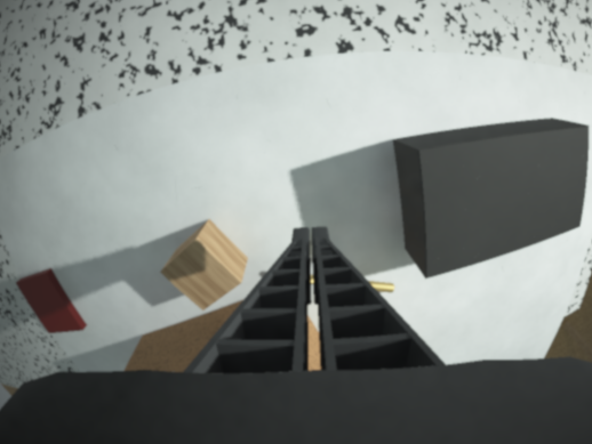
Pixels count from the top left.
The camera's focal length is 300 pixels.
[request] From where this photo was taken, how far away is the tile at 50,303? Roughly is fine.
[reply] 233 mm.
[request] What's the camera depth reading for the block at 206,266? Roughly is fine.
[reply] 185 mm.
[request] Find the real distance, not the image one, between the tile at 50,303 and the box at 489,190. Roughly is fine.
[reply] 405 mm.
[request] From the camera, how far is the box at 489,190? Roughly is fine.
[reply] 154 mm.
[request] Tell me the distance from the camera to the spot at pixel 32,269. Roughly is fine.
[reply] 228 mm.
